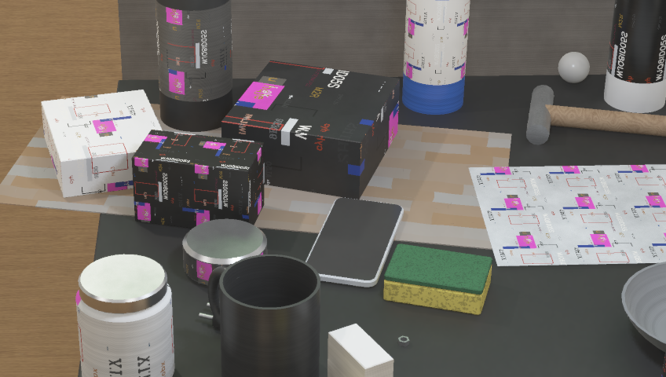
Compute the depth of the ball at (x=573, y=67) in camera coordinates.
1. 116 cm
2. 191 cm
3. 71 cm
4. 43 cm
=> 2
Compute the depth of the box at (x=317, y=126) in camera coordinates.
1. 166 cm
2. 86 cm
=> 1
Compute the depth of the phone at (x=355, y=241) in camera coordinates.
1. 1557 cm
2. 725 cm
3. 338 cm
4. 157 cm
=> 4
